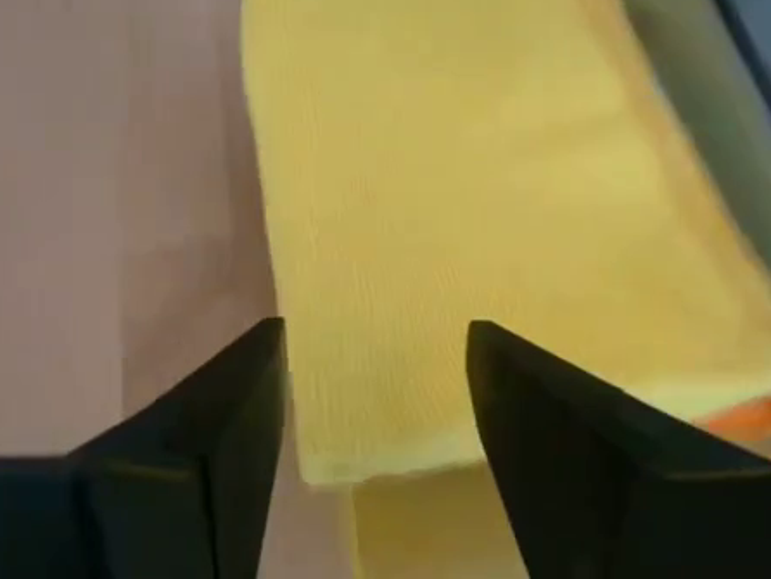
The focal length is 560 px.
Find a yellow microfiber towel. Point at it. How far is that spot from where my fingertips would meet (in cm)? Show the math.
Where the fingertips would meet: pixel (377, 363), depth ≈ 10.9 cm
Yellow microfiber towel: pixel (488, 189), depth ≈ 18.3 cm
Forward = object depth − fingertip depth = 18.3 − 10.9 = 7.4 cm
Right of the fingertips ≈ 4.4 cm
Down from the fingertips ≈ -4.4 cm
Distance = √(forward² + right² + down²) = √(7.4² + 4.4² + (-4.4)²) = 9.7 cm
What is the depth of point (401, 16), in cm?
21.1
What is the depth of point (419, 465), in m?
0.148
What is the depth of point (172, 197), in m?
0.249
